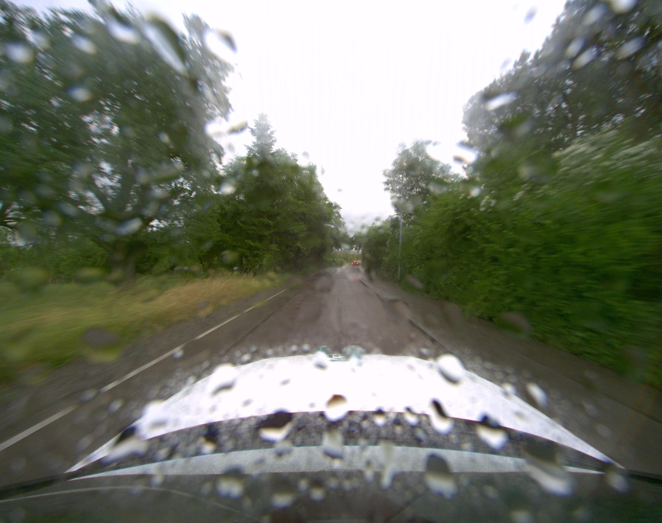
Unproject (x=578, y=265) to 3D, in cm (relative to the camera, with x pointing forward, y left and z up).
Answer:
(365, -358, -9)

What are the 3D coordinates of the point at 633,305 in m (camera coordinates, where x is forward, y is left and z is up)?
(2.91, -3.49, -0.53)

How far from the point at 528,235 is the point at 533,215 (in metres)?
0.35

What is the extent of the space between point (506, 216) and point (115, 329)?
27.1 feet

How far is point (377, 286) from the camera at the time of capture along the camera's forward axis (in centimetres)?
1453

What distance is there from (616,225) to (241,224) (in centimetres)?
1819

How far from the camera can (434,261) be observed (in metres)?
9.11

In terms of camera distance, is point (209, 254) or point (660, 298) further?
point (209, 254)

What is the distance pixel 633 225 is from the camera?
3.40m

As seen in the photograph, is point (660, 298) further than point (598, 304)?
No

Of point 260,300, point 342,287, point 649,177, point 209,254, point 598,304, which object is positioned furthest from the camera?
point 209,254

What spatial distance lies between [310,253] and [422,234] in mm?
17607

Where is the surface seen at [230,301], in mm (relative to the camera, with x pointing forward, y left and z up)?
(8995, 3814, -1503)

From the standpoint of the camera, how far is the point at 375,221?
169ft

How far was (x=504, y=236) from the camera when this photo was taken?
5140 millimetres

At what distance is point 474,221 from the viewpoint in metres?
6.10

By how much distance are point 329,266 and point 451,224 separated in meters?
43.6

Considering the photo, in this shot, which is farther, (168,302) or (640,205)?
(168,302)

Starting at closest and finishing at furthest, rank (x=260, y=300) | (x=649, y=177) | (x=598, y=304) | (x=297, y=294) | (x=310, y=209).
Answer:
(x=598, y=304) → (x=649, y=177) → (x=260, y=300) → (x=297, y=294) → (x=310, y=209)

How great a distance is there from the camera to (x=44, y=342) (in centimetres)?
356

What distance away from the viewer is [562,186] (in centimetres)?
454

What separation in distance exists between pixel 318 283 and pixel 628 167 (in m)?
15.2

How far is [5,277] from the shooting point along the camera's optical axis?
69.1 feet
